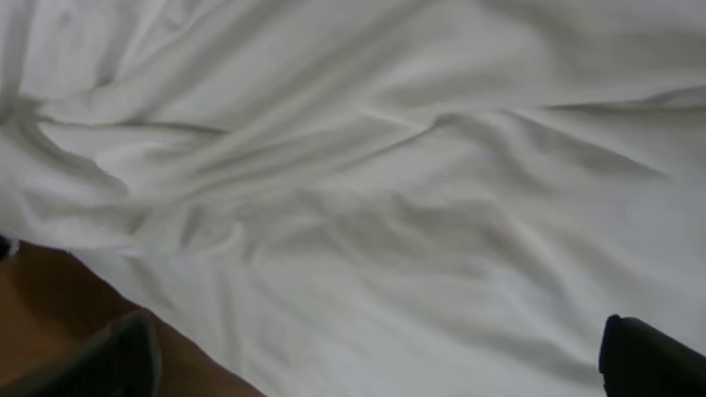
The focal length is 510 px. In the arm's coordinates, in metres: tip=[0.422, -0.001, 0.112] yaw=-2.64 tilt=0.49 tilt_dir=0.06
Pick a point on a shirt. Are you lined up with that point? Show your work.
Shirt: pixel (443, 105)
Spot straight below the gripper: (526, 177)
Gap right in the picture ≈ -0.037 m
Gap up in the picture ≈ 0.026 m
Picture right, in the arm's axes = (cos(yaw), sin(yaw)) = (cos(-2.64), sin(-2.64)) = (-0.877, -0.481)
Picture up, in the arm's axes = (-sin(yaw), cos(yaw)) = (0.481, -0.877)
Move = gap right × picture right + gap up × picture up = -0.037 × (-0.877, -0.481) + 0.026 × (0.481, -0.877) = (0.045, -0.005) m
New position = tip + move = (0.422, -0.001) + (0.045, -0.005) = (0.467, -0.006) m
Length of the move = √(0.045² + (-0.005)²) = 0.045 m
Lined up (within 0.02 m)? 0.045 ≥ 0.02, so no
